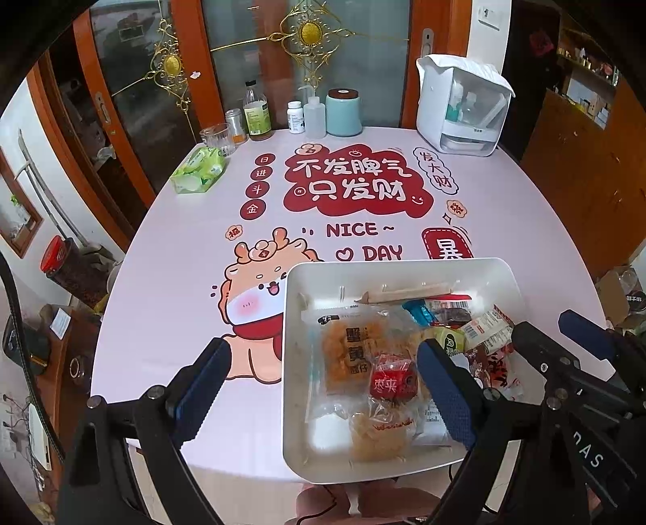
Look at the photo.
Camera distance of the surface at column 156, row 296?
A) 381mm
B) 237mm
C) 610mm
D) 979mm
A) 381mm
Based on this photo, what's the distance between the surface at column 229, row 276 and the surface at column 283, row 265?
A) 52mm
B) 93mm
B) 93mm
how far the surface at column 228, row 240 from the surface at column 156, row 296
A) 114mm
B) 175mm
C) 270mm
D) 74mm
B) 175mm
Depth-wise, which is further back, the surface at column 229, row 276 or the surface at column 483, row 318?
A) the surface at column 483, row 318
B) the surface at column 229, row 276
B) the surface at column 229, row 276
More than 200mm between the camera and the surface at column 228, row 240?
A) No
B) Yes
B) Yes
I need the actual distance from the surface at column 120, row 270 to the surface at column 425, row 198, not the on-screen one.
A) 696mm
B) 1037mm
A) 696mm
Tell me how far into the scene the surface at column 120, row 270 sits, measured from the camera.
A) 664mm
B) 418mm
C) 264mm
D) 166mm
B) 418mm
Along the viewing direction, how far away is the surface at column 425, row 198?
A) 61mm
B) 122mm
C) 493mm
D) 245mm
C) 493mm
